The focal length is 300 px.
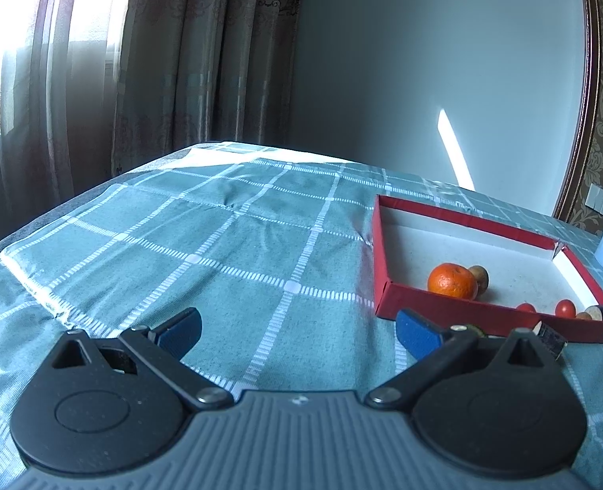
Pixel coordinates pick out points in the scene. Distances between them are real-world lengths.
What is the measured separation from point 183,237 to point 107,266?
83 mm

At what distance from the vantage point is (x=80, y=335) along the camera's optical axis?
0.245 feet

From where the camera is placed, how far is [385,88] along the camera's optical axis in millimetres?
1042

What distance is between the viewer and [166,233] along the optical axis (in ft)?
0.91

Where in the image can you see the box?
[381, 241]

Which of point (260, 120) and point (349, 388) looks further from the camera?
point (260, 120)

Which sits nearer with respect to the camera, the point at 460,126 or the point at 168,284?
the point at 168,284

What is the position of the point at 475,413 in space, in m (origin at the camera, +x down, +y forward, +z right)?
(0.037, 0.048, 0.037)

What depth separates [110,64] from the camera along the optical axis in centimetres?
52.6

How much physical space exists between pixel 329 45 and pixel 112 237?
47.55 inches

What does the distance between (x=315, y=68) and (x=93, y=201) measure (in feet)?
3.71

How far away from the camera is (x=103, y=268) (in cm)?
21.4

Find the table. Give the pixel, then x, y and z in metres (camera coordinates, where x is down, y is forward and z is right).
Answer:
(229, 241), at (-0.003, 0.283, -0.071)

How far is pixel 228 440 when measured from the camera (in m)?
0.05

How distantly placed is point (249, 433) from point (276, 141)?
133.8 centimetres

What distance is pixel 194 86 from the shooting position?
736 millimetres

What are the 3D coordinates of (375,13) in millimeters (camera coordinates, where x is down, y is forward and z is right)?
(-950, 914, 306)

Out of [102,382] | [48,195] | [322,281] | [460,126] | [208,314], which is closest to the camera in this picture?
[102,382]

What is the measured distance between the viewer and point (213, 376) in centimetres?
15.2
